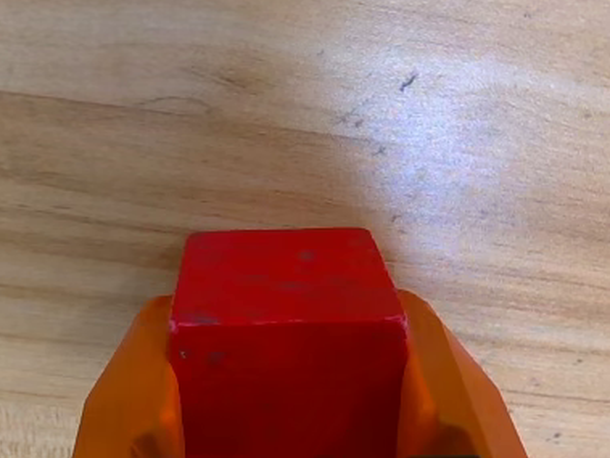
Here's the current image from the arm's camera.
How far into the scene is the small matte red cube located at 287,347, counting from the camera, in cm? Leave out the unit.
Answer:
10.4
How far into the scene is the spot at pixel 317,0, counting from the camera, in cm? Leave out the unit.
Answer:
12.5
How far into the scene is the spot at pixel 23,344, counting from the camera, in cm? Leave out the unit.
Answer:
14.8
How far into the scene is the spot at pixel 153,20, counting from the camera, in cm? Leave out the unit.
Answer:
12.3
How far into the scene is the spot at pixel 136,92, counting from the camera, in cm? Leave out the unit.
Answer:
12.8
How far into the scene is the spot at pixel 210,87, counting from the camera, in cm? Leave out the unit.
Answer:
12.9
